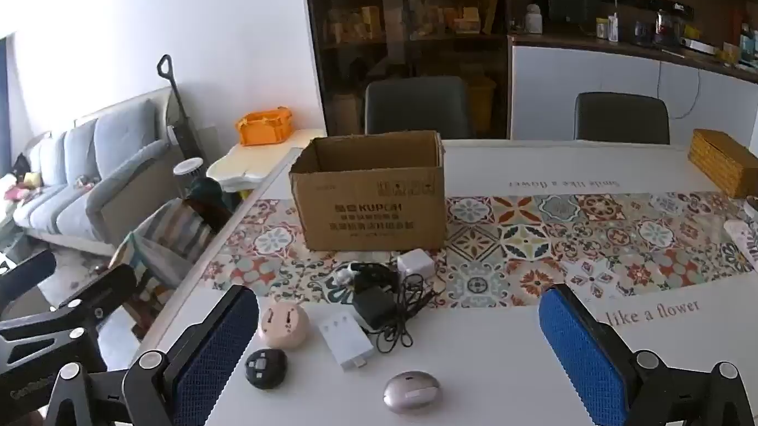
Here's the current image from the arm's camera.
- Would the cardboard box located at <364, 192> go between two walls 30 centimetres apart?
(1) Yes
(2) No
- 1
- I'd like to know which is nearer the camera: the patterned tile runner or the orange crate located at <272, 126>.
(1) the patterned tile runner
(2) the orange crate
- 1
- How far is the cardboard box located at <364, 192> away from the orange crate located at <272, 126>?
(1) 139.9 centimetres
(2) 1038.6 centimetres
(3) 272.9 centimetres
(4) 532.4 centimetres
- 1
